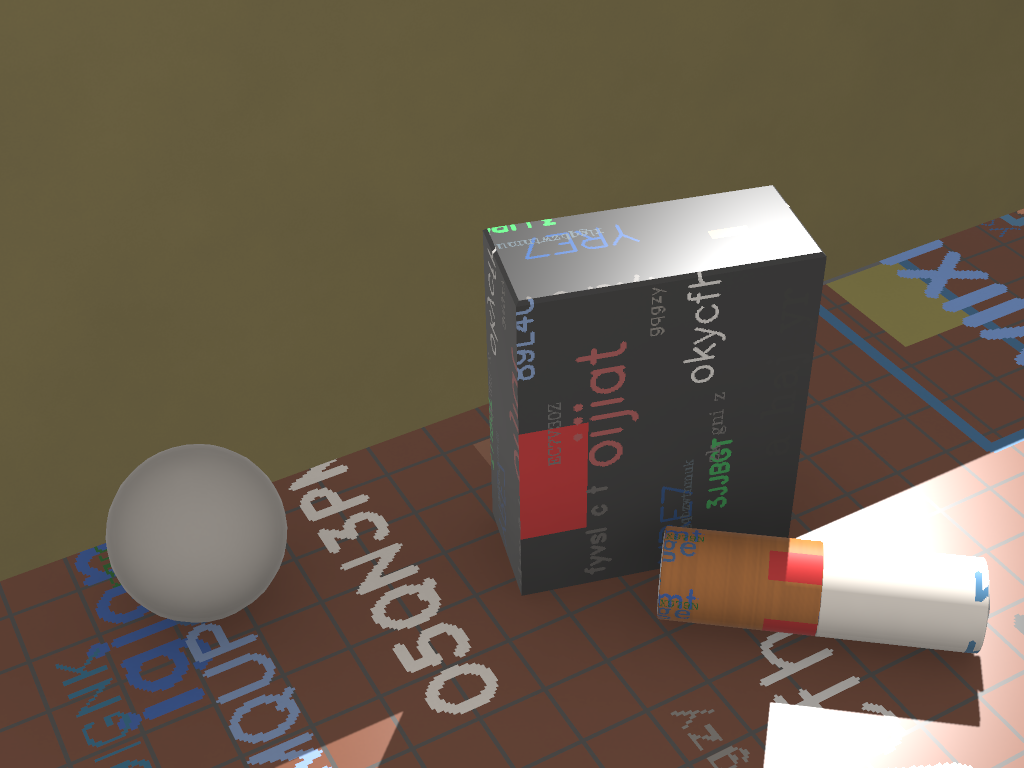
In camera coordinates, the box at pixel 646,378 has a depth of thirty-one centimetres.
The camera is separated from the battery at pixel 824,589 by thirty-two centimetres.
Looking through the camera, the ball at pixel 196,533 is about thirty-two centimetres away.
